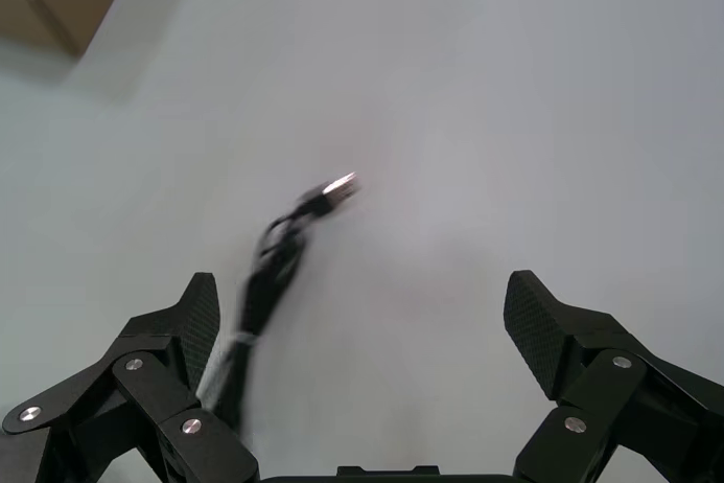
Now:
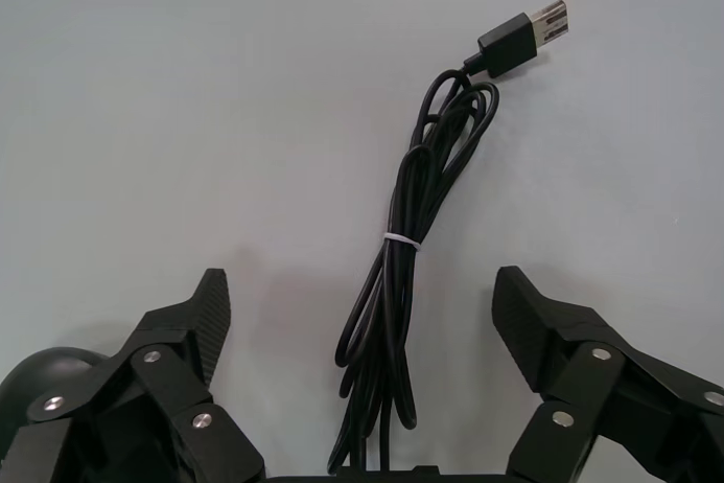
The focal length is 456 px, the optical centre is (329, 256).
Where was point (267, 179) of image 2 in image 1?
[164, 299]
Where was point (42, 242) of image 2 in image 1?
out of view
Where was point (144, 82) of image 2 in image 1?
[73, 221]
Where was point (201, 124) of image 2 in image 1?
[115, 256]
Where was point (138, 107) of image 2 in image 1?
[66, 240]
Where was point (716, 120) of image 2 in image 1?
[457, 268]
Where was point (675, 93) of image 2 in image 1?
[435, 249]
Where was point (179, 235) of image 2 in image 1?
[93, 341]
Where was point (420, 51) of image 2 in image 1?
[276, 212]
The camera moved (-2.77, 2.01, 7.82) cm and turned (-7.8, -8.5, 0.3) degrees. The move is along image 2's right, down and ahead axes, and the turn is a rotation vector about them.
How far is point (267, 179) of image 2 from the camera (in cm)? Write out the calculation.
In image 1: (164, 299)
Lens distortion: small
Corrected for the turn = (164, 299) rotated by (7.8, 8.5, -0.3) degrees = (238, 237)
Parallax in y = 237 − 179 = 58 px
Pixels from centre = 237 − 256 = -19 px
Depth = (focal length × move down − pixels from centre × move ahead) / parallax = (456 × 2.01 − (-19) × 7.82) / 58 = (916.56 − (-148.58)) / 58 = 1065.14 / 58 = 18.4 cm
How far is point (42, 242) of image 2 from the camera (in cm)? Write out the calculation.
In image 1: out of view, so can't triangulate
Depth by eye ≈ 19.4 cm
